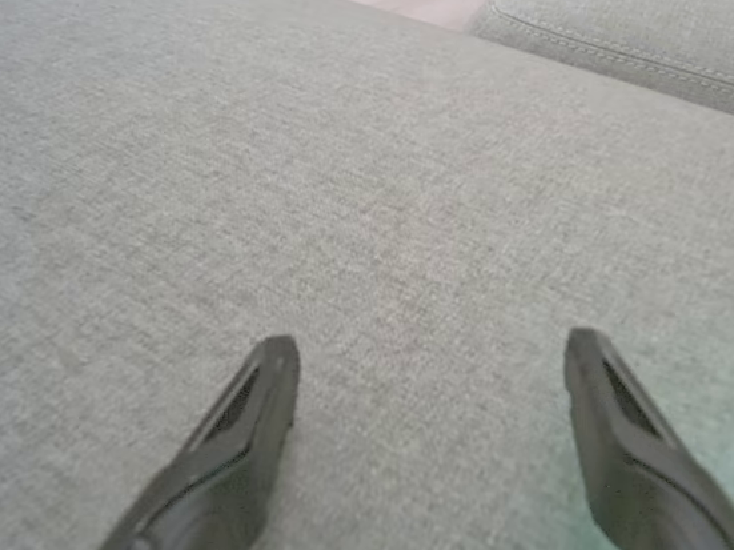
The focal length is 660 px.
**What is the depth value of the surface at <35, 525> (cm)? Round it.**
10cm

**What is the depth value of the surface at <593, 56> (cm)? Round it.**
42cm

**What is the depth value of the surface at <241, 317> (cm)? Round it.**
13cm

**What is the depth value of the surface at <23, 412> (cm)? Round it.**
11cm

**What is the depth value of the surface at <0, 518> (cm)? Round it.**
10cm

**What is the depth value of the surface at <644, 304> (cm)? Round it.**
13cm

